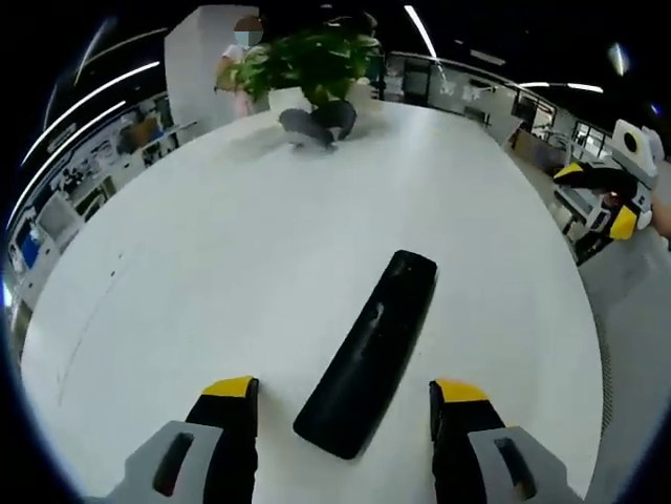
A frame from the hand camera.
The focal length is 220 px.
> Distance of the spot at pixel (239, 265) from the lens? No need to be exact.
185 millimetres
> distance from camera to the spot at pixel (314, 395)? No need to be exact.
109 millimetres
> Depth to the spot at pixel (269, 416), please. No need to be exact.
107 millimetres
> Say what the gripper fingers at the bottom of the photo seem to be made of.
Probably plastic, perhaps with rubbery tips
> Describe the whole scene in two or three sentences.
A wide-angle view looks across a white table in a large indoor workspace, with a long black object lying between two gripper fingers. Farther back on the table are a dark gray item and a leafy green plant, with a person standing behind. Another gripper with yellow tips is visible at the right, and desks and strip lights fill the background.
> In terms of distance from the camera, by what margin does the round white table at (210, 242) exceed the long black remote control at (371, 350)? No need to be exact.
84 millimetres
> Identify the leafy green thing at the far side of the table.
It is a potted plant, either real or artificial.
